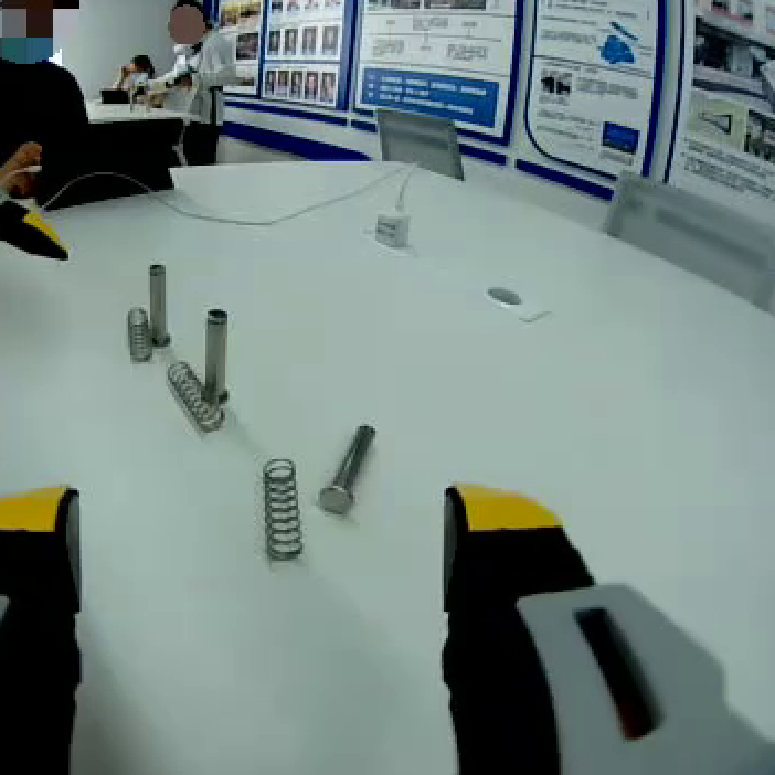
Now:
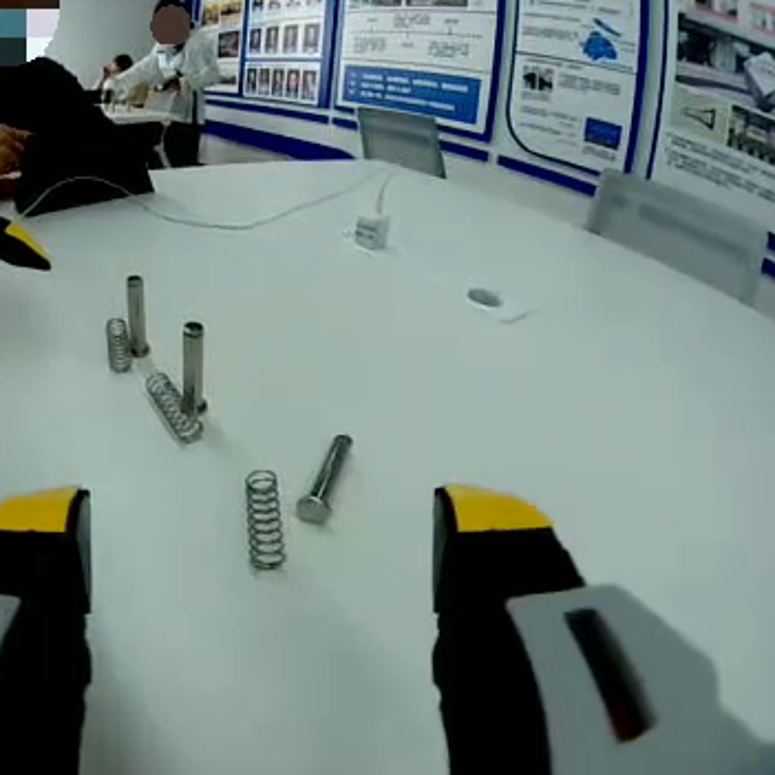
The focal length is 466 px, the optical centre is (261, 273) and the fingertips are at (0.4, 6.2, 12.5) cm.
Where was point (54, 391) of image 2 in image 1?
[71, 381]
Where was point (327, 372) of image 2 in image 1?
[348, 364]
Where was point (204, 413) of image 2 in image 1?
[225, 403]
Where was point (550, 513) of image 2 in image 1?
[559, 512]
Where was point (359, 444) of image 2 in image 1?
[380, 434]
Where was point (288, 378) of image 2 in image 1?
[308, 369]
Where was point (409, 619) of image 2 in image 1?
[421, 615]
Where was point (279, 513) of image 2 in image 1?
[297, 502]
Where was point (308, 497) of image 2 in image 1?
[330, 487]
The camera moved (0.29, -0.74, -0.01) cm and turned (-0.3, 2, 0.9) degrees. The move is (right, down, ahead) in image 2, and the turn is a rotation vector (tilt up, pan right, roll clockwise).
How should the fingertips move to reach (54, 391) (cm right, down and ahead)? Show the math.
In image 1: (71, 381)
Lens distortion: too large to triangulate
Depth: about 27.4 cm
Right of the camera: about -13.5 cm
Down from the camera: about 7.6 cm
From the fingertips = (right, down, depth) - fingertips = (-13.5, 7.6, 27.4) - (0.4, 6.2, 12.5) = (-13.9, 1.4, 14.9) cm
If I closed now, would that point be between the fingertips? no
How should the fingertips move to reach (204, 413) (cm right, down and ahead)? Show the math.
In image 1: (225, 403)
Lens distortion: too large to triangulate
Depth: about 27.1 cm
Right of the camera: about -3.5 cm
Down from the camera: about 8.5 cm
From the fingertips = (right, down, depth) - fingertips = (-3.5, 8.5, 27.1) - (0.4, 6.2, 12.5) = (-3.9, 2.3, 14.6) cm
If I closed now, would that point be between the fingertips? no
